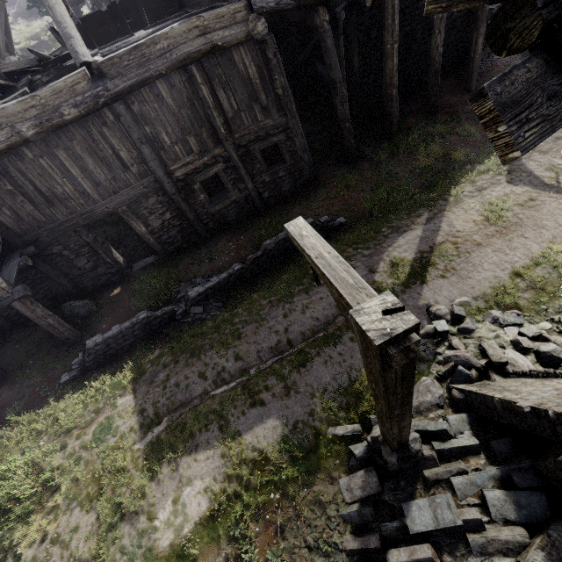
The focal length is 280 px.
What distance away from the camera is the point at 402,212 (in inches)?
365

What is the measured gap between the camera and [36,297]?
977cm

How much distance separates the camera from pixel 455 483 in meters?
4.21

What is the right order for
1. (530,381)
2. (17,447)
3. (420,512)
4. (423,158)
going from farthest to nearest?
(423,158), (17,447), (530,381), (420,512)

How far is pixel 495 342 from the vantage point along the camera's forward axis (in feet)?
18.7

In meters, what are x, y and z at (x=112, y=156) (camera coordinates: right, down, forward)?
(-5.02, -3.71, 8.38)

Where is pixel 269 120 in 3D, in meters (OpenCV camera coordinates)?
(-0.41, -5.48, 9.61)

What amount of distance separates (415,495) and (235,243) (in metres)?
8.58

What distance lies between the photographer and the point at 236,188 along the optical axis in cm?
1051

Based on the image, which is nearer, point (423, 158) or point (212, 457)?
point (212, 457)

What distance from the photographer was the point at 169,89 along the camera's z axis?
8031mm

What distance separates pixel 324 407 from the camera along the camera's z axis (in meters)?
5.86

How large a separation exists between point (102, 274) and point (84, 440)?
5.69 metres

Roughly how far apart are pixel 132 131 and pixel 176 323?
5.73m

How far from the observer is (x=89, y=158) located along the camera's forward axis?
818cm

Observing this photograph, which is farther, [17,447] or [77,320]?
[77,320]

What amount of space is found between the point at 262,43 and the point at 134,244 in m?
8.42

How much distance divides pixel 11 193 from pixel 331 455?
34.6ft

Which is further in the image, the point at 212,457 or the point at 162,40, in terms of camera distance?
the point at 162,40

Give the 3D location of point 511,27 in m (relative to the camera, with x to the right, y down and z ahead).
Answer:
(1.35, -1.48, 1.64)

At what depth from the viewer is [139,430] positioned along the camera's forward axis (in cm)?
646

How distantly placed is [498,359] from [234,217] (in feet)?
30.4

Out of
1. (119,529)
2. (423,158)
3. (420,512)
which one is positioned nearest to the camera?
(420,512)
